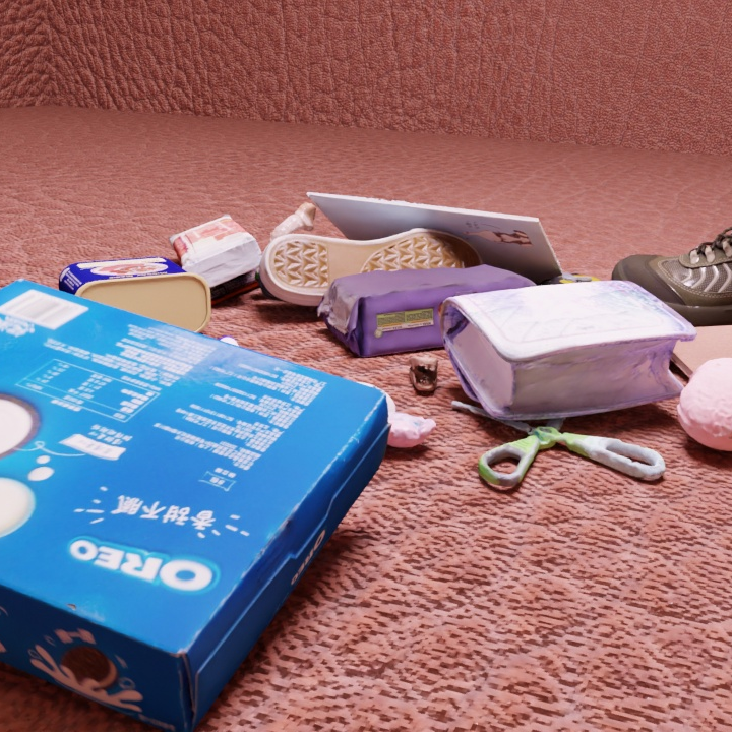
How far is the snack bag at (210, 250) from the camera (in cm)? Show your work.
Opposite edges: (181, 266), (254, 237)
True size across the view ≈ 8.4 cm
Apparent size = sqrt((254 - 181)^2 + (266 - 237)^2) = 79 px
Focal length ≈ 930 px
Depth = focal length * true size / apparent size = 930 * 8.4 / 79 = 98.9 cm
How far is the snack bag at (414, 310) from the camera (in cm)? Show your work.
Opposite edges: (318, 311), (535, 283)
True size across the view ≈ 20.0 cm
Apparent size = sqrt((535 - 318)^2 + (311 - 283)^2) = 219 px
Depth = focal length * true size / apparent size = 930 * 20.0 / 219 = 84.9 cm
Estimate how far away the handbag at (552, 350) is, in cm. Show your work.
Opposite edges: (445, 349), (696, 329)
True size across the view ≈ 18.7 cm
Apparent size = sqrt((696 - 445)^2 + (349 - 329)^2) = 252 px
Depth = focal length * true size / apparent size = 930 * 18.7 / 252 = 69.0 cm
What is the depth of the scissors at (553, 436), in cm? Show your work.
Opposite edges: (451, 402), (665, 468)
True size across the view ≈ 15.2 cm
Apparent size = sqrt((665 - 451)^2 + (468 - 402)^2) = 224 px
Depth = focal length * true size / apparent size = 930 * 15.2 / 224 = 63.1 cm
